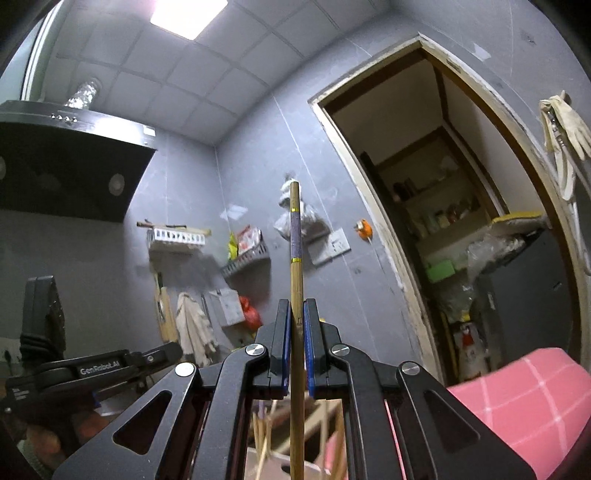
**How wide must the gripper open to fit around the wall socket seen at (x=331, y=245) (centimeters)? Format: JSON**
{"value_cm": 9.1}

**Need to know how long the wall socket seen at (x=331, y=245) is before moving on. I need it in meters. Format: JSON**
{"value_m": 0.164}

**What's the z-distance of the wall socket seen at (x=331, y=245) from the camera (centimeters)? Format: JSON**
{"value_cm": 87.3}

